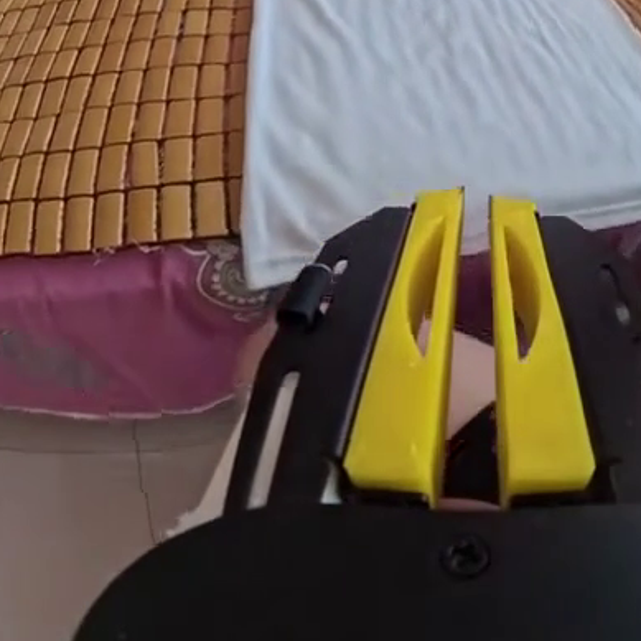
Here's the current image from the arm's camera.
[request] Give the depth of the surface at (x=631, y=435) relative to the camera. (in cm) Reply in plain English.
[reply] Relative to the camera, the surface at (x=631, y=435) sits at a depth of 6.0 cm.
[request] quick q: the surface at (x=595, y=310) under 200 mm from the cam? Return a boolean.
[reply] true
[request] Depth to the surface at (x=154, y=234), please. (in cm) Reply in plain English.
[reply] The depth of the surface at (x=154, y=234) is 29.7 cm.
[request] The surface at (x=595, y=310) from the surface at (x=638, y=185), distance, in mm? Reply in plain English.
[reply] distance from the surface at (x=595, y=310) to the surface at (x=638, y=185) is roughly 332 mm
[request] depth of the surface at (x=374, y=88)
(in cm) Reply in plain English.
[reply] Measured from the camera, the surface at (x=374, y=88) is 33.2 cm away.
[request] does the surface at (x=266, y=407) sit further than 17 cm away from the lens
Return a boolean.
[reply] false
